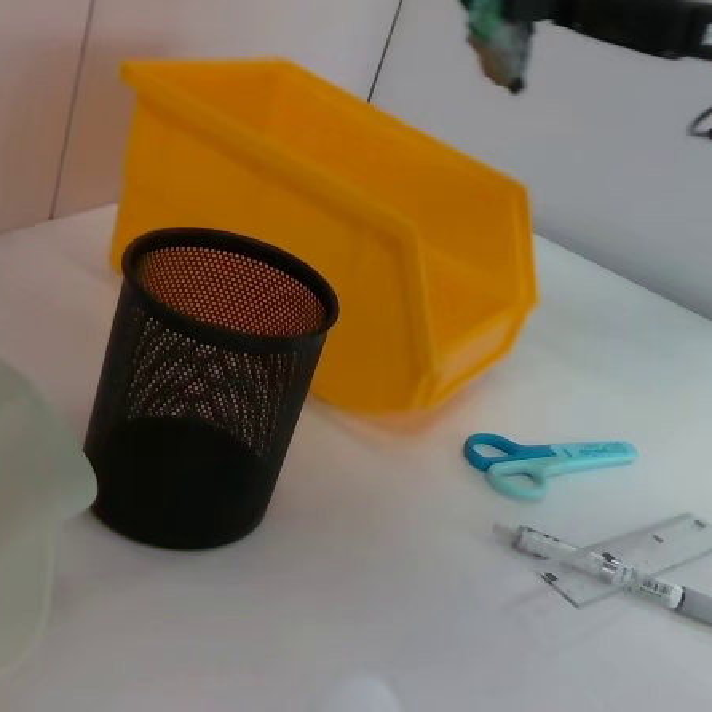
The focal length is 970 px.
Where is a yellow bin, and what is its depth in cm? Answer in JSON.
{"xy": [254, 149], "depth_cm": 47.8}
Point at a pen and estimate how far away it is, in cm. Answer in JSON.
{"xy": [605, 567], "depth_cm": 47.0}
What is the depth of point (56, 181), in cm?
57.8
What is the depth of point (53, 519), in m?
0.32
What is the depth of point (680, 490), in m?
0.58
